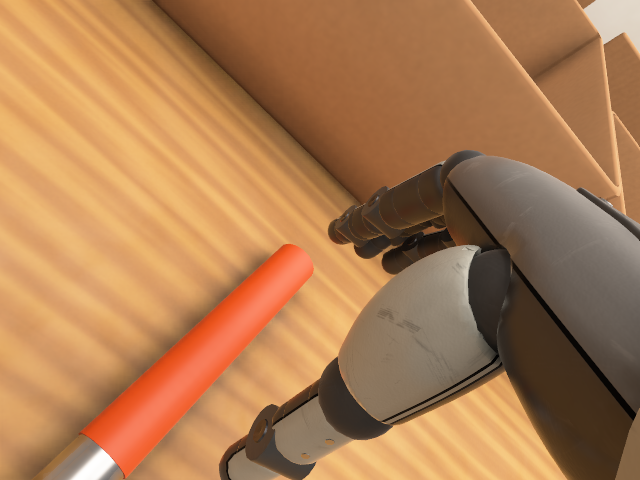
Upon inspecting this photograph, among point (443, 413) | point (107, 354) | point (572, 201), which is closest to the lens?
point (572, 201)

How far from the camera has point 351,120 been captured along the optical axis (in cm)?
31.7

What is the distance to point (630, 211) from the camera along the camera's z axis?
1.884 feet

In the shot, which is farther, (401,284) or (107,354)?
(107,354)

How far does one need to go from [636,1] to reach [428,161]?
153.8 centimetres

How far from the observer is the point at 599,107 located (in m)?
0.366

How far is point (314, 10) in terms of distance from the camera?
0.894ft

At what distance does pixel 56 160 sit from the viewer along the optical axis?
0.233m

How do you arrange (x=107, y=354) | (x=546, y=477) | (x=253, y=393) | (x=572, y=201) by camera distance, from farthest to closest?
1. (x=546, y=477)
2. (x=253, y=393)
3. (x=107, y=354)
4. (x=572, y=201)

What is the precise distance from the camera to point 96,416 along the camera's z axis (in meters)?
0.202

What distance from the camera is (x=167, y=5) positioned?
0.309m

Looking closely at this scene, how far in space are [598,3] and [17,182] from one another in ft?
5.676

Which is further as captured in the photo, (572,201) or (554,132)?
(554,132)

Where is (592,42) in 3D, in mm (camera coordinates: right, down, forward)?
(286, -207, 459)

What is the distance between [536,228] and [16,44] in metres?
0.287

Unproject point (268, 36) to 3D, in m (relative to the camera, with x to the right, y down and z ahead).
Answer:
(-0.035, -0.138, 0.296)

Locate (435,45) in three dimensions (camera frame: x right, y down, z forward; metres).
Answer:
(0.069, -0.116, 0.260)

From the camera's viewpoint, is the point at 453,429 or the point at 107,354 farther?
the point at 453,429

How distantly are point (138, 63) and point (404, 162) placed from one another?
0.639 feet

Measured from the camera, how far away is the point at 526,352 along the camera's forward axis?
2.44 inches

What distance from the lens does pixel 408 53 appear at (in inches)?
10.59

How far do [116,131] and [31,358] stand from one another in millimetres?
135

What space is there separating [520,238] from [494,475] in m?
0.353
